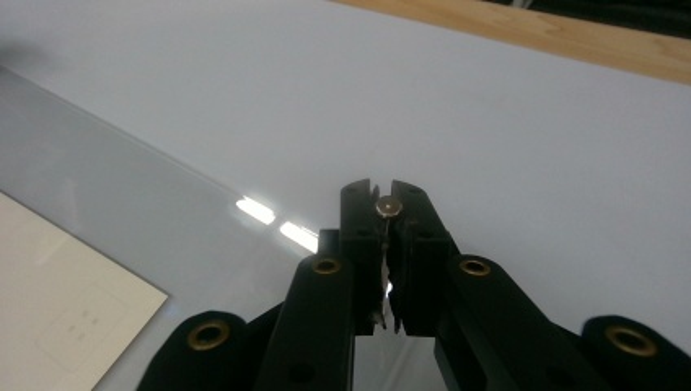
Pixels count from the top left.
Along the camera's viewing axis, how much farther is the point at (398, 74) than the point at (372, 351)? Use a full sentence.
Seen from the camera, the point at (398, 74) lies further off than the point at (372, 351) by about 9.6 cm.
Need to know if the point at (88, 303) is further from the camera than the point at (395, 61). Answer yes or no.
no
Measure the straight-line distance from the paper at (56, 300) to the point at (118, 176). Use a full sentence.
In the real scene, the paper at (56, 300) and the point at (118, 176) are separated by 6.6 cm, point to point.
i need the depth for the paper at (56, 300)
Use a full sentence.
The paper at (56, 300) is at a depth of 14.5 cm.
